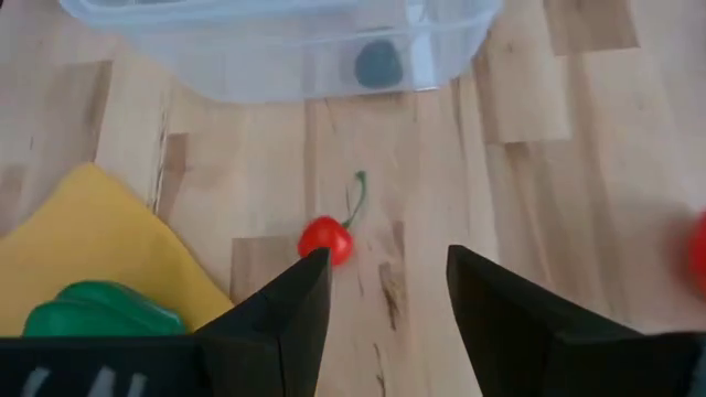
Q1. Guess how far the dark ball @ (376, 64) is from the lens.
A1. Along the camera's viewing axis, the dark ball @ (376, 64) is 16.7 centimetres out.

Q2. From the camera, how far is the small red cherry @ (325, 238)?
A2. The picture puts the small red cherry @ (325, 238) at a depth of 16.0 centimetres.

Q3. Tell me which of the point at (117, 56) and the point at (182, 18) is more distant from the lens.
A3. Given the point at (117, 56) and the point at (182, 18), the farther one from the lens is the point at (117, 56).

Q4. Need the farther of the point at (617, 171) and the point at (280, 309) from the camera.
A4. Of the point at (617, 171) and the point at (280, 309), the one farther from the camera is the point at (617, 171).

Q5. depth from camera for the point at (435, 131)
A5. In camera coordinates, the point at (435, 131) has a depth of 19.0 centimetres.

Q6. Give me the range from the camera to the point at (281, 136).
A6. The distance from the camera to the point at (281, 136) is 19.9 centimetres.

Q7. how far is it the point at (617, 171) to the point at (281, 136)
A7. The estimated distance from the point at (281, 136) to the point at (617, 171) is 17.5 centimetres.

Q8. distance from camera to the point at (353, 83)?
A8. The picture puts the point at (353, 83) at a depth of 18.5 centimetres.

